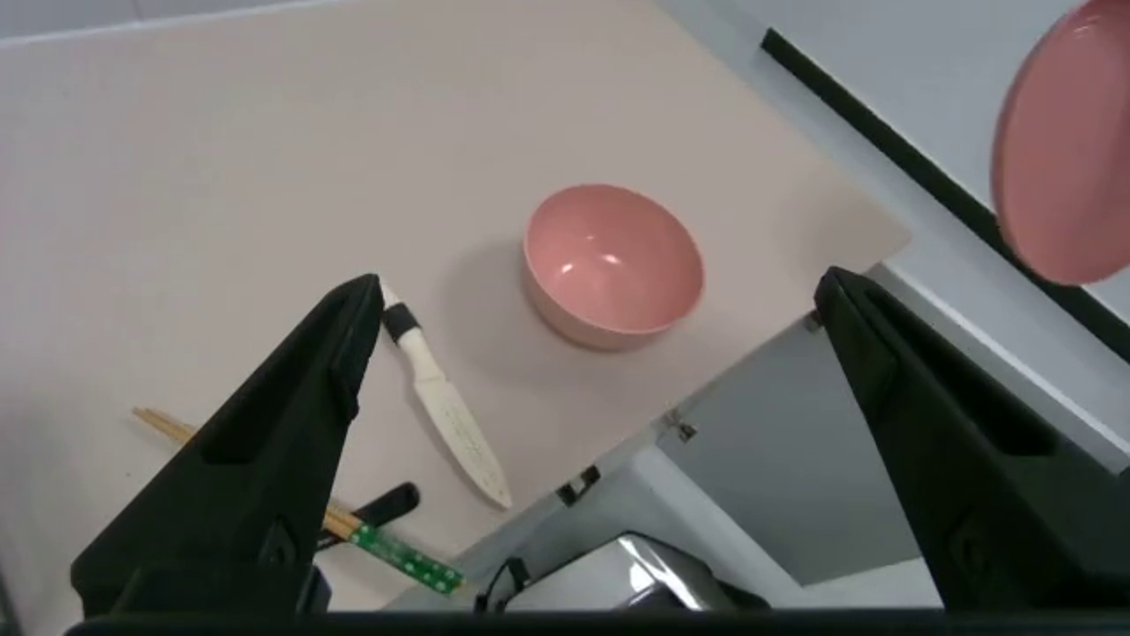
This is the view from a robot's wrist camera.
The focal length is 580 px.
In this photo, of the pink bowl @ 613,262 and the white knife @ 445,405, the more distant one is the pink bowl.
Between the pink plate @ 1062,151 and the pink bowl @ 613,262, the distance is 31.6cm.
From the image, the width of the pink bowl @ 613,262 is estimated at 14.3cm.
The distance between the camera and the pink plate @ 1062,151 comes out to 35.7cm.
